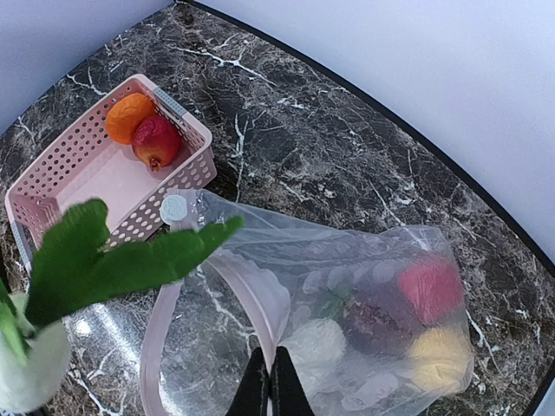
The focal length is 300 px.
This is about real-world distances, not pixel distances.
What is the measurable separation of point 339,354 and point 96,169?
1.460 feet

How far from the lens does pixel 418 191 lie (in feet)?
1.257

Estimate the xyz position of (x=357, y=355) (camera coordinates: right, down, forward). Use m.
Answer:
(0.096, 0.159, 0.286)

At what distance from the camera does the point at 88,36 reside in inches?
21.79

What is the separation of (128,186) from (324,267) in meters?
0.303

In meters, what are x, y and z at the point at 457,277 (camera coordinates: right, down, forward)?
(0.245, 0.090, 0.328)

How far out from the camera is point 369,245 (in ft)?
1.130

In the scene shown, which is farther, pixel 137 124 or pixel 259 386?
pixel 137 124

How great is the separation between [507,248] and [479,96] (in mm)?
222

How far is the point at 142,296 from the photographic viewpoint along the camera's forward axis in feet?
1.152

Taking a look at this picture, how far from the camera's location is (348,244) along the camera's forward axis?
344 millimetres

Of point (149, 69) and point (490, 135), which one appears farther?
point (149, 69)

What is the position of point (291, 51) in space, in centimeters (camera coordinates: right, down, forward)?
(4.2, -29.9, 51.1)

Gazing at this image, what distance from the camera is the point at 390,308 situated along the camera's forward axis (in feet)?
0.999

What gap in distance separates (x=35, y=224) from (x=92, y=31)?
1.650ft

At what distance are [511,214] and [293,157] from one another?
14.45 inches

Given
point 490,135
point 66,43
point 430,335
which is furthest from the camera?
point 66,43

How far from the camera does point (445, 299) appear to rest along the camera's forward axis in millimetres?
307

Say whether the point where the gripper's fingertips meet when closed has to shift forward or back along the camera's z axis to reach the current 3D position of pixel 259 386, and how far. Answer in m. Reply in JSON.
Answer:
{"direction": "back", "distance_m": 0.024}

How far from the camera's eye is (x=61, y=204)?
0.409 m

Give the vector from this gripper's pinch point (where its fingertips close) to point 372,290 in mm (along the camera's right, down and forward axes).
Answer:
(116, 40, 219)

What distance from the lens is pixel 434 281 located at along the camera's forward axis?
1.033 ft

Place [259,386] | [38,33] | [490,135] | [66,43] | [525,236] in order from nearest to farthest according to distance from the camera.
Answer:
[259,386] < [490,135] < [525,236] < [38,33] < [66,43]

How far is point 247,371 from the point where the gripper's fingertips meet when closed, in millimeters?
19

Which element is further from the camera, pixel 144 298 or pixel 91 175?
pixel 91 175

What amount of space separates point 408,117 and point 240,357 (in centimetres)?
42.6

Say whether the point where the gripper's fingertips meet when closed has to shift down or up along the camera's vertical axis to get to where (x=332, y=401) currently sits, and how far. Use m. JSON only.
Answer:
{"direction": "down", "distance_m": 0.154}
